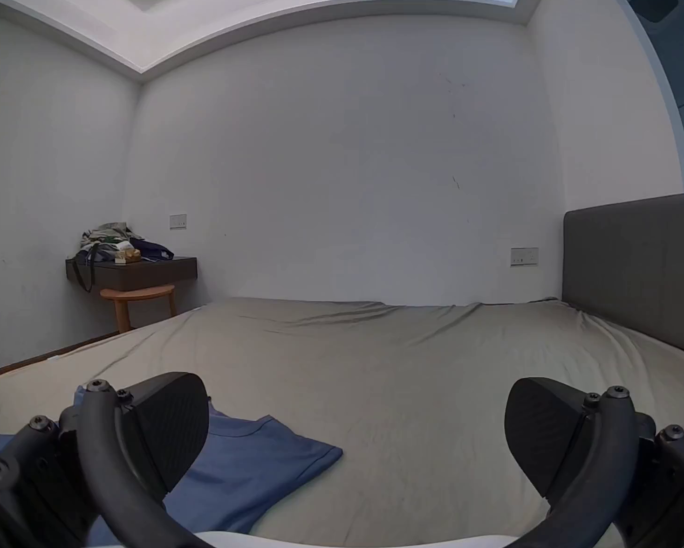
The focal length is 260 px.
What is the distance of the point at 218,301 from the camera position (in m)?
1.463

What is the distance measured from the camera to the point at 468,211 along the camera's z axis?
1.263 m

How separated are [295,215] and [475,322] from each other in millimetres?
1083

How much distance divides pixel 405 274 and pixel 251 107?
142.1 centimetres

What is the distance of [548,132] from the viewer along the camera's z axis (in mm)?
1078

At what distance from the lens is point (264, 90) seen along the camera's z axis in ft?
4.585

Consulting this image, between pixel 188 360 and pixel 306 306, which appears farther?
pixel 306 306

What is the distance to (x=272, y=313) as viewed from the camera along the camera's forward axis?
1277 millimetres

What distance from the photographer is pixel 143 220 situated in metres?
1.744

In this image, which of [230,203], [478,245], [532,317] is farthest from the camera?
[230,203]

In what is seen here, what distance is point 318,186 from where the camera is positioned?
55.56 inches

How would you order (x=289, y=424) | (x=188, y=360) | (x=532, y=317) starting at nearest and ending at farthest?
1. (x=289, y=424)
2. (x=188, y=360)
3. (x=532, y=317)

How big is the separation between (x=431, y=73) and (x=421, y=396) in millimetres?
1603

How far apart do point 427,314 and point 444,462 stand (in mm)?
899

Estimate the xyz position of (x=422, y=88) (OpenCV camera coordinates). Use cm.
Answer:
(45.1, -104.7, 120.8)

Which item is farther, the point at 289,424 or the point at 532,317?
the point at 532,317

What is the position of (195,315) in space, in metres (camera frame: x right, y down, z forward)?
(-0.726, 0.216, 1.192)

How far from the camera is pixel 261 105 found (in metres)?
1.415

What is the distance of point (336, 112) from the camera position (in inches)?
52.39

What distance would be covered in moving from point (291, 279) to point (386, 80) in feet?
4.239

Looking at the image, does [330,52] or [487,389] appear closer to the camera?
[487,389]

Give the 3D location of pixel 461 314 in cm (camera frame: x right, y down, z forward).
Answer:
(56.0, 20.1, 116.1)

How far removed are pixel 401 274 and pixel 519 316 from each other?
0.639 metres
